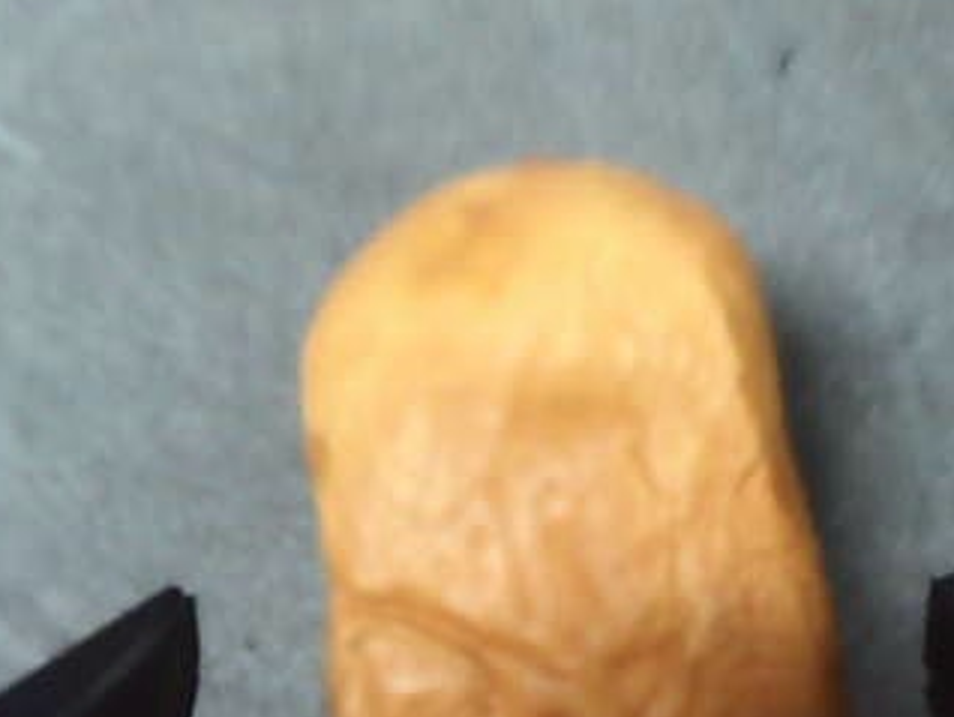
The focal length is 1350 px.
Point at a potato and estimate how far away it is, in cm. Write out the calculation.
Location: (586, 610)
Edge pixels: (329, 661), (822, 570)
Size in the image = sqrt((822 - 329)^2 + (661 - 570)^2) = 501 px
True size: about 4.1 cm
Depth = focal length * true size / size in the image = 1350 * 4.1 / 501 = 11.0 cm
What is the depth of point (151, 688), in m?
0.11
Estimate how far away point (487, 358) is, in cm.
11.4
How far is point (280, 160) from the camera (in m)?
0.17
